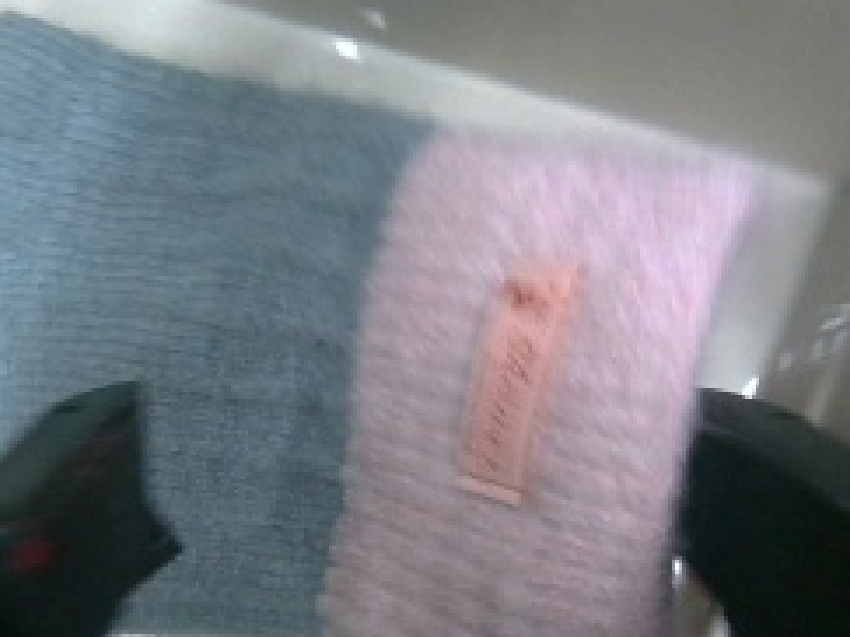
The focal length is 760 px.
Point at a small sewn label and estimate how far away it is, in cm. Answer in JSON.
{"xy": [529, 313], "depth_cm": 9.2}
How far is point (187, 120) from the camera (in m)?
0.137
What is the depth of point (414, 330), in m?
0.100
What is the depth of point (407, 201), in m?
0.105
